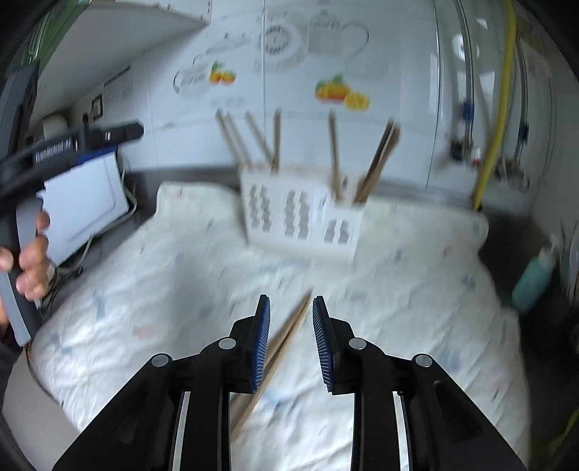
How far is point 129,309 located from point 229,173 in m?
0.337

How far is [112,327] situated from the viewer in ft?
0.766

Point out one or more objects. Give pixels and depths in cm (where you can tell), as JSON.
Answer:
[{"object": "white slotted holder", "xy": [300, 217], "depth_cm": 32.7}, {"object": "teal bottle", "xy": [532, 279]}]

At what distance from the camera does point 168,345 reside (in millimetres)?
228

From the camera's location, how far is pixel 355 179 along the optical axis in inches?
12.96

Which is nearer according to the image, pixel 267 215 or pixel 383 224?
pixel 267 215

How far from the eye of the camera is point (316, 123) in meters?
0.369

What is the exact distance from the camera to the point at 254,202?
1.124 feet

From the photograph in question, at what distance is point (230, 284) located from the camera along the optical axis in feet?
1.053

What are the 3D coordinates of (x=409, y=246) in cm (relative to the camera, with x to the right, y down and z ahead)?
(23.9, 0.0, 39.5)

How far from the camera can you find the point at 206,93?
1.236 feet

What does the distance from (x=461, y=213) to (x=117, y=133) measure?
521mm

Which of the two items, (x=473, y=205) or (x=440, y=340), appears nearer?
(x=440, y=340)

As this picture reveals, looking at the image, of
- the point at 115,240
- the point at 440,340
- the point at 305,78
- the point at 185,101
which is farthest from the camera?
the point at 115,240

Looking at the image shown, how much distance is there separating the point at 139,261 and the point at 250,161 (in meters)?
0.309

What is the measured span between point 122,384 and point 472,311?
49.7 cm

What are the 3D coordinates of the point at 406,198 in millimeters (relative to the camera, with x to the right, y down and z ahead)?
(224, -91, 377)

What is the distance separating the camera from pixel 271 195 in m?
0.322
